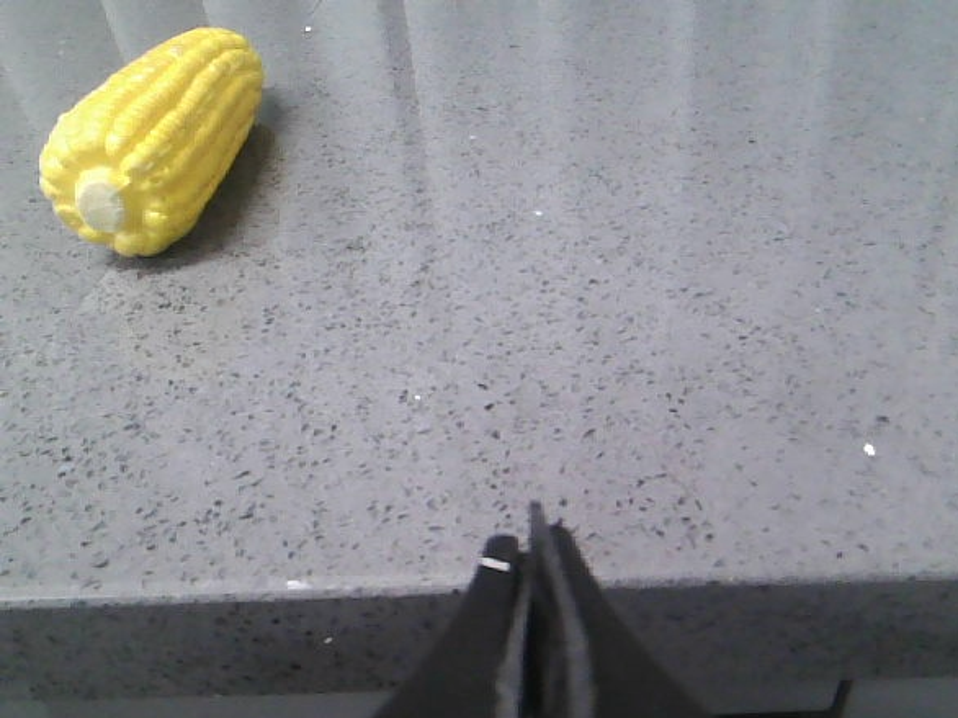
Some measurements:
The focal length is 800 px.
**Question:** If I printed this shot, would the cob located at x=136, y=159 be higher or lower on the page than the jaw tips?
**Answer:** The cob located at x=136, y=159 is higher in the shot.

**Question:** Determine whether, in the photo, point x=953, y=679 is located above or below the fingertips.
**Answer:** In the photo, point x=953, y=679 is below the fingertips.

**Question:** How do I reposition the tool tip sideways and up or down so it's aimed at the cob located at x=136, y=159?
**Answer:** 12.4 cm to the left and 4.4 cm up to line up with the cob located at x=136, y=159.

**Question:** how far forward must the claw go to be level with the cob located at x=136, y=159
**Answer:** Around 16.3 cm forward.

